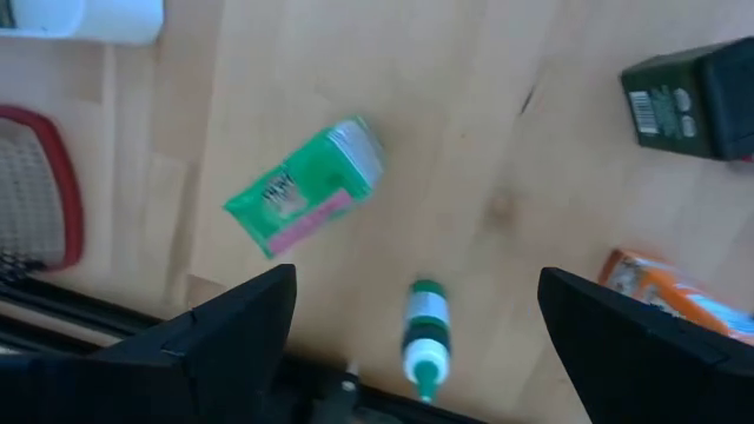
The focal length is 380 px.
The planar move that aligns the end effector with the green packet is 3.8 centimeters left and 0.7 centimeters up.
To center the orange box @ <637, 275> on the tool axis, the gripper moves 17.0 centimeters right and 7.4 centimeters down.
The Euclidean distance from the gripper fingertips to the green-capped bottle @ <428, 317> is 17.6 centimeters.
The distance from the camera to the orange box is 26.5 centimeters.
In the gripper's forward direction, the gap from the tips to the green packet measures 8.5 centimeters.
